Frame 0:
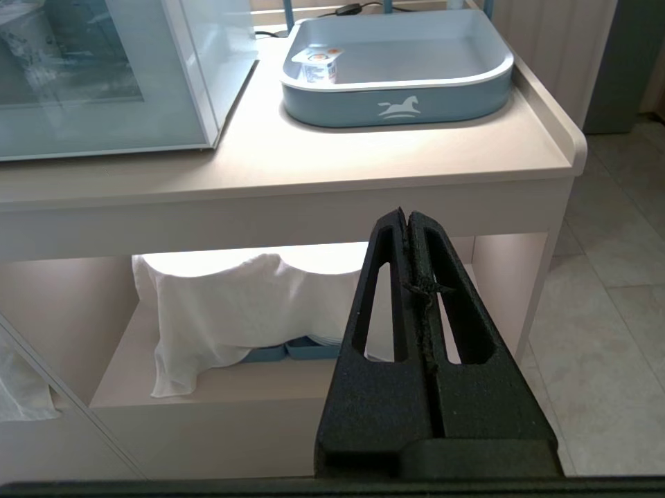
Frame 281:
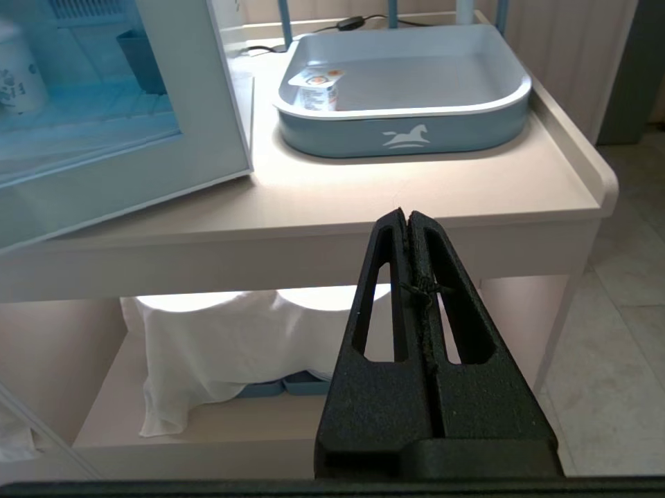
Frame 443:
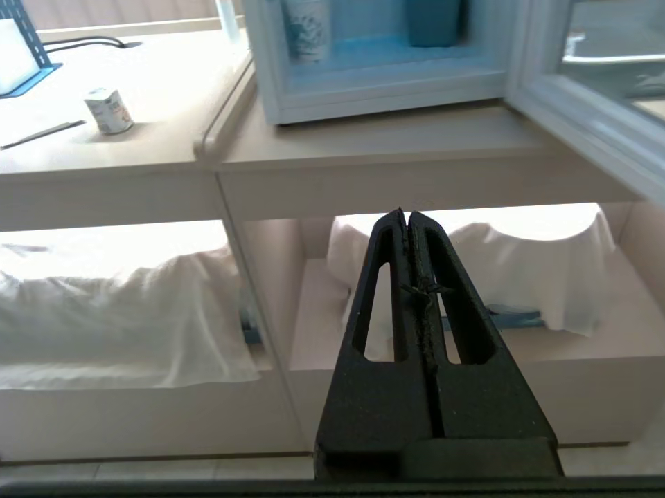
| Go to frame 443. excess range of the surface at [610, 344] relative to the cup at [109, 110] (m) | 0.198 |
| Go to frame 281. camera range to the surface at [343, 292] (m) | 0.721 |
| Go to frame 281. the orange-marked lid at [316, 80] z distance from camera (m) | 0.590 |
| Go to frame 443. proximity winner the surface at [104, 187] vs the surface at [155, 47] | surface at [104, 187] |
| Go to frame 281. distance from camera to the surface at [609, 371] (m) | 1.246 |
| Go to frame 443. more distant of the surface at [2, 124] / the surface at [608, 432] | surface at [608, 432] |
